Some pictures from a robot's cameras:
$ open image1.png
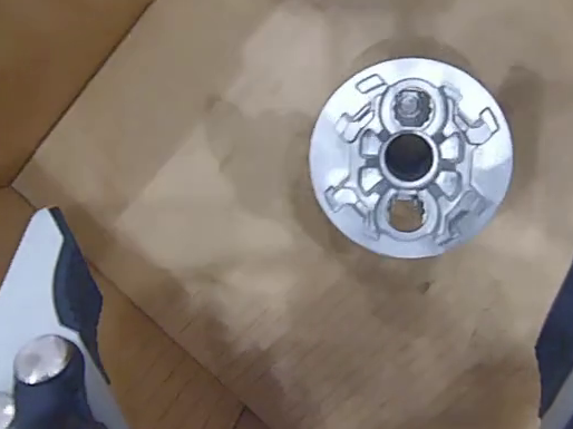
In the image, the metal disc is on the right.
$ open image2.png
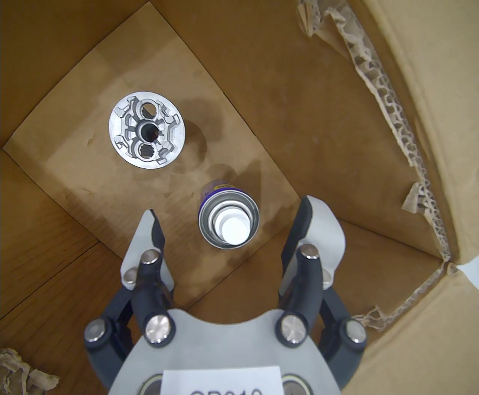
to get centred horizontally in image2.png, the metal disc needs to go right.
